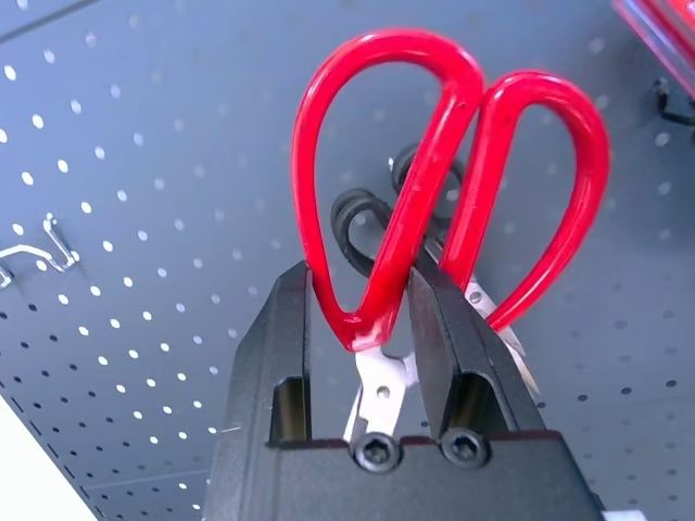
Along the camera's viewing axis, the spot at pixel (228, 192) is 9 in out.
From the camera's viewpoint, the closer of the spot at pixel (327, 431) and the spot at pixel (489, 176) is the spot at pixel (489, 176).
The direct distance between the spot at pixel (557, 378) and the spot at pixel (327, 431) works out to 6 in.
